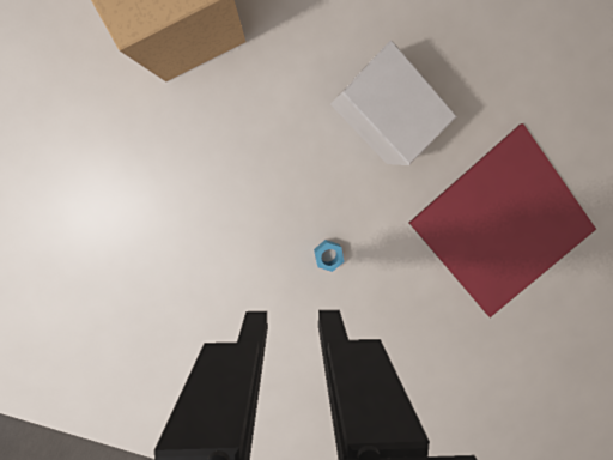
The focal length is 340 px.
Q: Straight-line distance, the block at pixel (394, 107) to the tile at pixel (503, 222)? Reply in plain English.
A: The block at pixel (394, 107) and the tile at pixel (503, 222) are 0.13 meters apart.
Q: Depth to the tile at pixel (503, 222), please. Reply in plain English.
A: Judging by eye, the tile at pixel (503, 222) is 0.25 meters from the camera.
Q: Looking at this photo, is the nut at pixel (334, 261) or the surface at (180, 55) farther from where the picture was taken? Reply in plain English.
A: Measured from the camera, the farther of the nut at pixel (334, 261) and the surface at (180, 55) is the nut at pixel (334, 261).
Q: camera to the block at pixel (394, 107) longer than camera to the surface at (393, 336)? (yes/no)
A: no
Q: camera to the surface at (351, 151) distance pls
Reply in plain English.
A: The surface at (351, 151) is at a depth of 0.24 meters.
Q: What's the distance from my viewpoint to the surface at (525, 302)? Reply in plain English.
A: The distance from the camera to the surface at (525, 302) is 0.27 meters.
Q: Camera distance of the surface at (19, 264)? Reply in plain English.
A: In camera coordinates, the surface at (19, 264) has a depth of 0.23 meters.
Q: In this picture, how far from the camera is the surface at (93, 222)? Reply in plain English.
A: Measured from the camera, the surface at (93, 222) is 0.23 meters away.
